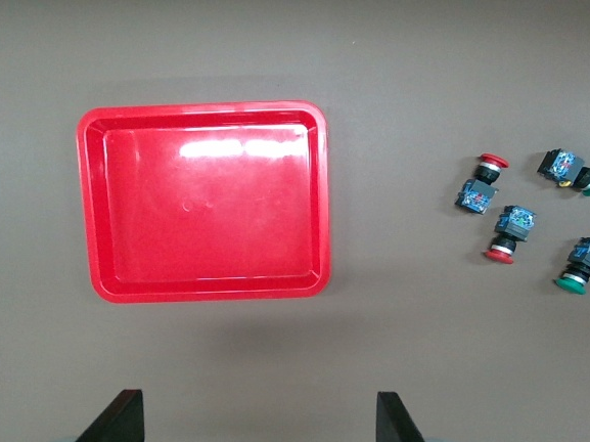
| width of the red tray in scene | 13.0 inches |
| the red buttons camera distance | 21.0 inches |
